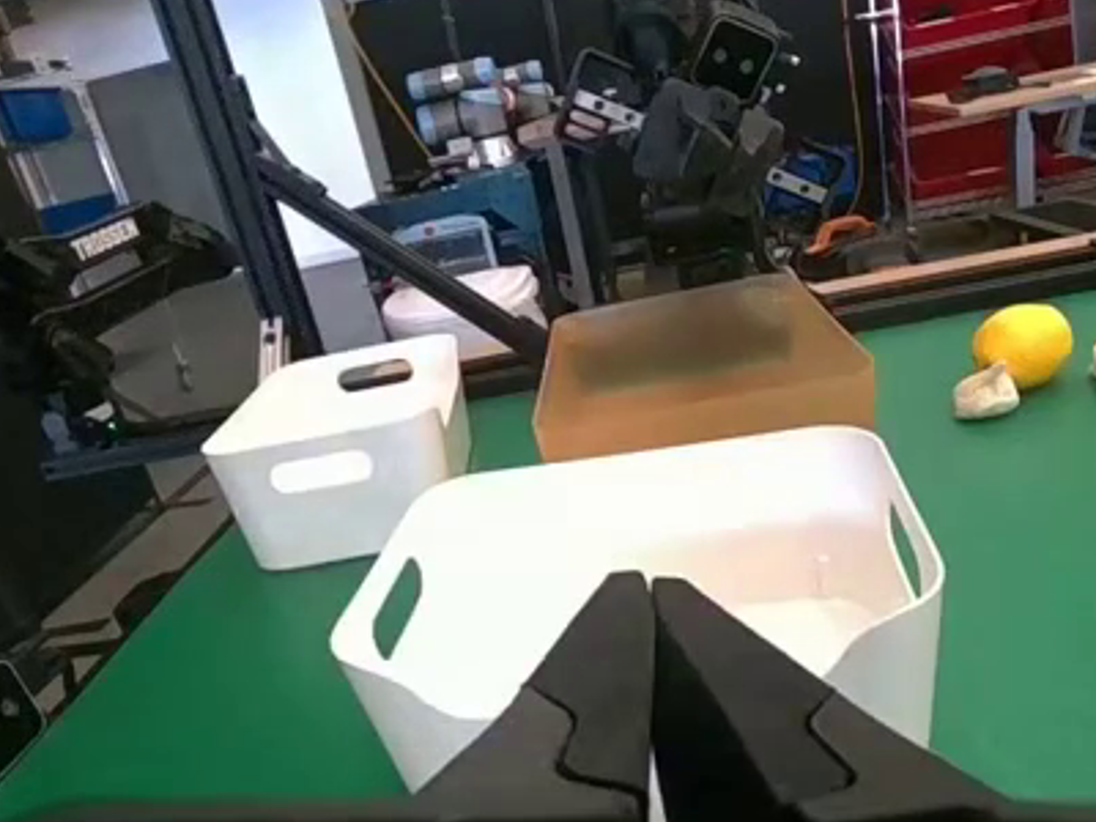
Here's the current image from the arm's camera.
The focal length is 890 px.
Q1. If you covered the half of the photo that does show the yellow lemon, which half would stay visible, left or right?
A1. left

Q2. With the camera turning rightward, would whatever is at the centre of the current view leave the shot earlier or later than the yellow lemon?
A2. earlier

